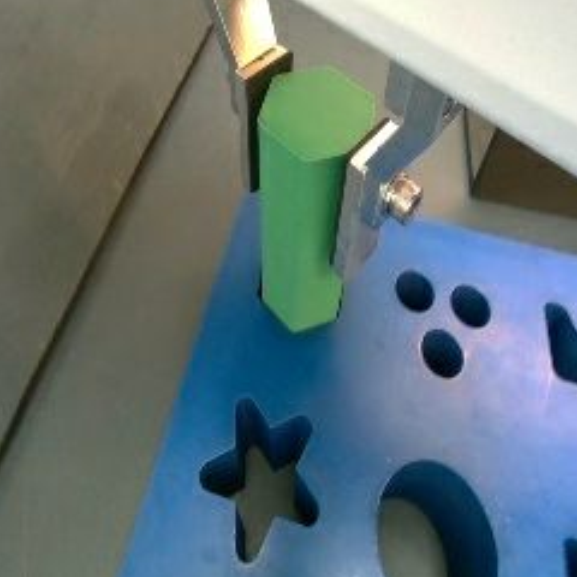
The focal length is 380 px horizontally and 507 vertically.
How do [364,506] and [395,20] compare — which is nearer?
[395,20]

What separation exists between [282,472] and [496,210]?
208mm

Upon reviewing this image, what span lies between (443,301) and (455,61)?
12.4 cm

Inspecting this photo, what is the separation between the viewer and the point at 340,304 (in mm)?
176

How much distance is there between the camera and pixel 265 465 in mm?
192

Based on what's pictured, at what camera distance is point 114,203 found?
26.0 cm

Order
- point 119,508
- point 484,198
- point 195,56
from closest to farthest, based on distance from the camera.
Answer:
1. point 119,508
2. point 484,198
3. point 195,56

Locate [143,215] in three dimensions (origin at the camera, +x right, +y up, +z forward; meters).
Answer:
(-0.104, 0.039, 0.267)

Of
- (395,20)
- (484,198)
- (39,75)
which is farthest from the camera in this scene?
(484,198)

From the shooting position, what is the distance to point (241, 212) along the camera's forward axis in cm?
20.2

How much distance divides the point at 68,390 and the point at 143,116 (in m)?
0.169

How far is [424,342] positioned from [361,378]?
0.119ft

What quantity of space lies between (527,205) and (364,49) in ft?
0.610

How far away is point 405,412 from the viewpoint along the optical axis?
0.512ft

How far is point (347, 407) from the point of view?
0.156 meters

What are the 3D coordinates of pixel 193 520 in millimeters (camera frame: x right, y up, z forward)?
(-35, -64, 137)

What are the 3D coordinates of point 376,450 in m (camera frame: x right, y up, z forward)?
(0.035, -0.048, 0.149)

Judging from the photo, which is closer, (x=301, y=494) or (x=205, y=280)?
(x=301, y=494)

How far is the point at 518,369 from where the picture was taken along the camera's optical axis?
0.165 meters

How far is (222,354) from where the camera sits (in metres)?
0.167

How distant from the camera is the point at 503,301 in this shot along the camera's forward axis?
7.10 inches

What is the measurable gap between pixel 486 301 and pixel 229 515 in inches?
5.42

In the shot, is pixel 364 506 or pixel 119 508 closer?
pixel 364 506
